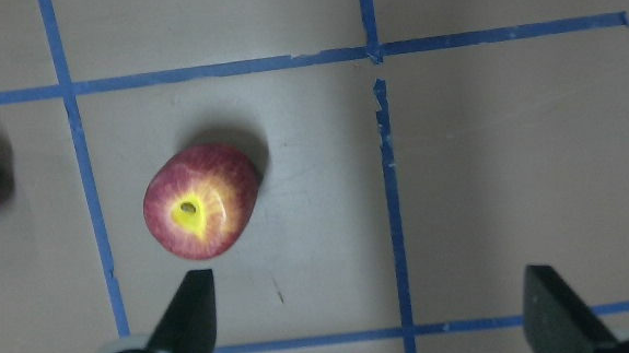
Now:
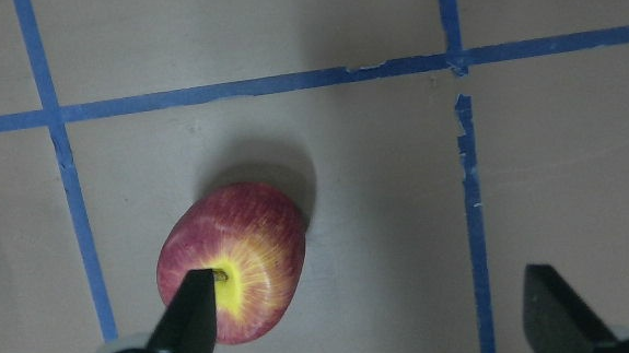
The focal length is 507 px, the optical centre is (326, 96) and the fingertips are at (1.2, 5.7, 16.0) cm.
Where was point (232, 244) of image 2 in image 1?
[197, 183]
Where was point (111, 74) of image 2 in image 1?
[111, 59]
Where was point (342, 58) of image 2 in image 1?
[287, 48]
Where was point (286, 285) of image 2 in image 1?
[237, 214]
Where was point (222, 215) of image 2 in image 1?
[191, 163]
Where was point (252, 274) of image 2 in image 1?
[212, 205]
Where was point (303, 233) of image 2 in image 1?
[256, 183]
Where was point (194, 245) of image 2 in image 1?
[170, 183]
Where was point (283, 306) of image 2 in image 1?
[236, 231]
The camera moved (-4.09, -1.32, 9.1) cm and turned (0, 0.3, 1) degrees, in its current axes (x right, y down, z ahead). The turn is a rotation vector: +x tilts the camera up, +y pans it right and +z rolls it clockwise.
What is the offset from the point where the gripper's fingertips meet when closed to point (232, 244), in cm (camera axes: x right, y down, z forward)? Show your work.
Same point in image 1: (197, 183)
Lens distortion: small
Corrected for the turn = (197, 183) rotated by (0, -0.3, -1) degrees = (196, 185)
Disparity in y = 185 - 244 = -59 px
Pixels from centre = 185 - 96 = 89 px
Depth = (focal length × move down - pixels from centre × move ahead) / disparity = (507 × (-1.32) - 89 × 9.1) / (-59) = (-669.24 - 809.9) / (-59) = -1479.14 / (-59) = 25.1 cm
Right of the camera = (x - centre x) × depth / focal length = (232 - 326) × 25.1 / 507 = -4.7 cm
Down from the camera = (y - centre y) × depth / focal length = (244 - 96) × 25.1 / 507 = 7.3 cm
From the fingertips = (right, down, depth) - fingertips = (-4.7, 7.3, 25.1) - (1.2, 5.7, 16.0) = (-5.9, 1.6, 9.1) cm
Between the fingers? no
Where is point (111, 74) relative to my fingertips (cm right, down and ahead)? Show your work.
Same point in image 1: (111, 59)
Lens distortion: small, but the parallax is too slight for a reliable depth
Estimated depth ≈ 29.5 cm
Right of the camera = (x - centre x) × depth / focal length = (111 - 326) × 29.5 / 507 = -12.5 cm
Down from the camera = (y - centre y) × depth / focal length = (74 - 96) × 29.5 / 507 = -1.3 cm
From the fingertips = (right, down, depth) - fingertips = (-12.5, -1.3, 29.5) - (1.2, 5.7, 16.0) = (-13.7, -7.0, 13.5) cm
Between the fingers? no
